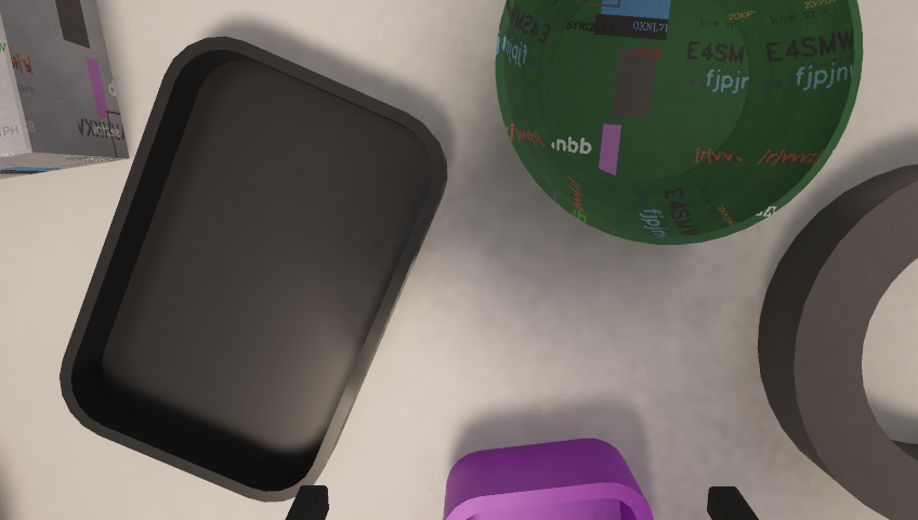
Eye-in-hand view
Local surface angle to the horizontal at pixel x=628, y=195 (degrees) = 54
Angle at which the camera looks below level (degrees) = 83
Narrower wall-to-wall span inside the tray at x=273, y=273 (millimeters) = 82
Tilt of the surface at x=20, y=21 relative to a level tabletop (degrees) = 90
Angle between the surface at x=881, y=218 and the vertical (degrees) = 90
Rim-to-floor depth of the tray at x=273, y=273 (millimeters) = 16
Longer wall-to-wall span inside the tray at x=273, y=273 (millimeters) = 125
